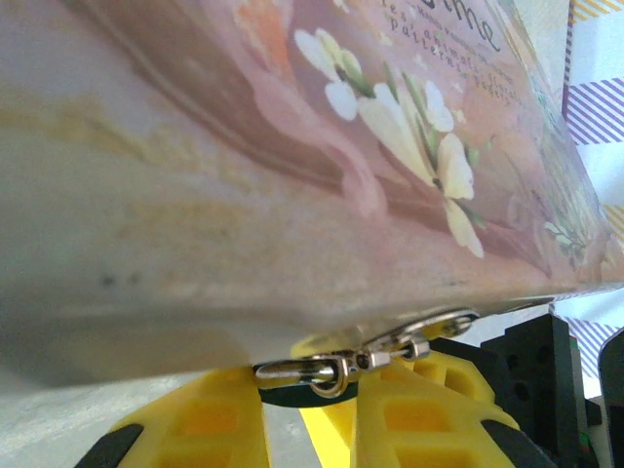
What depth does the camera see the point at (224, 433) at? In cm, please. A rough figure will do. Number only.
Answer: 6
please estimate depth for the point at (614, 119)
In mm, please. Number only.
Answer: 529
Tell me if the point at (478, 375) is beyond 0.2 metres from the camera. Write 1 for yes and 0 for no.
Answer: 0
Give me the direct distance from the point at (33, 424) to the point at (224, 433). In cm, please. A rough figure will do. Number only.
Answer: 13
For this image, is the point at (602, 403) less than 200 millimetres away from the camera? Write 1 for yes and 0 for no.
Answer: 1
